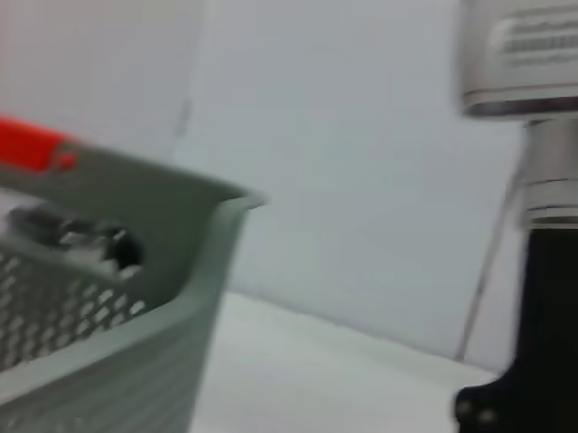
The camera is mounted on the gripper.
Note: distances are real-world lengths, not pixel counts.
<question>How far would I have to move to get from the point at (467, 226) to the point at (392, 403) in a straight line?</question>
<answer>Roughly 9.8 in</answer>
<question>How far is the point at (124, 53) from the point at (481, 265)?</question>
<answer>Roughly 17.1 in</answer>
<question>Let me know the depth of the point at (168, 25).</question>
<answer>Roughly 33.7 in</answer>
